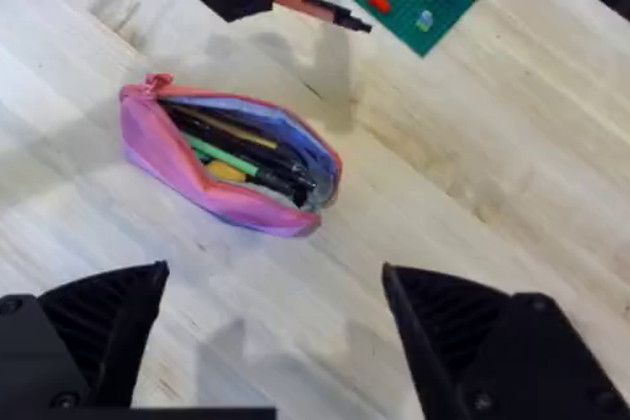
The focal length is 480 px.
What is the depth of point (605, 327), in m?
0.500
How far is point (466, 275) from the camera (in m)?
0.503
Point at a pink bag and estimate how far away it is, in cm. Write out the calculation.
Position in the image: (259, 210)
Endpoints: (122, 127), (337, 187)
Apparent size = √((337 − 122)² + (187 − 127)²) = 223 px
Physical size ≈ 21.6 cm
Depth = focal length × physical size ÷ apparent size = 480 × 21.6 ÷ 223 = 46.5 cm
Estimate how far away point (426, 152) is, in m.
0.525
